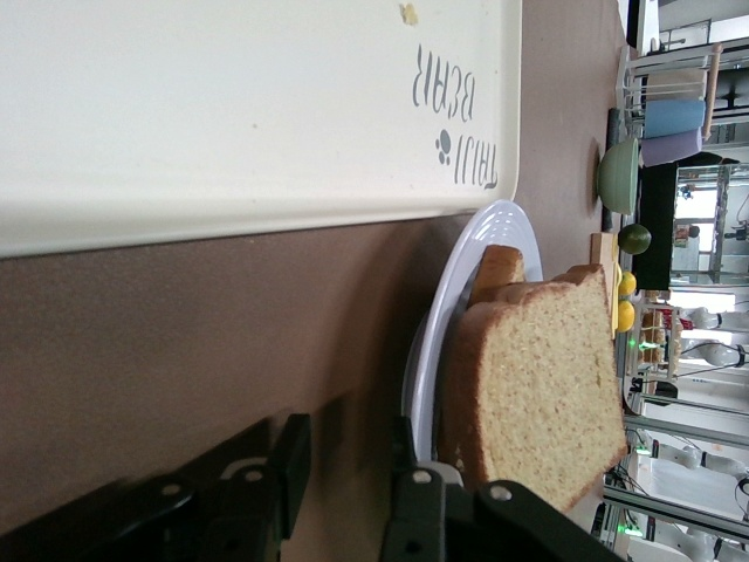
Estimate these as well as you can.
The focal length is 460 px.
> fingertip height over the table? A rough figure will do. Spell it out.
Seventeen millimetres.
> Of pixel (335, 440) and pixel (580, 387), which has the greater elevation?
Pixel (580, 387).
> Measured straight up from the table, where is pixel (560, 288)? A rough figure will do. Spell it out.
Sixty-six millimetres.
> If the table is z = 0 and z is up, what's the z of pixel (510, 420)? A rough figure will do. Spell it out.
Fifty-nine millimetres.
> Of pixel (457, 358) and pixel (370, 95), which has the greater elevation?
Pixel (457, 358).
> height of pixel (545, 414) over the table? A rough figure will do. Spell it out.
Sixty-eight millimetres.
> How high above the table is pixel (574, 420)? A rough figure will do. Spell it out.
Seventy-seven millimetres.
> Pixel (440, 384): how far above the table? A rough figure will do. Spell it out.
Thirty-two millimetres.
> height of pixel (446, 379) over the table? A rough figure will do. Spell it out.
Thirty-six millimetres.
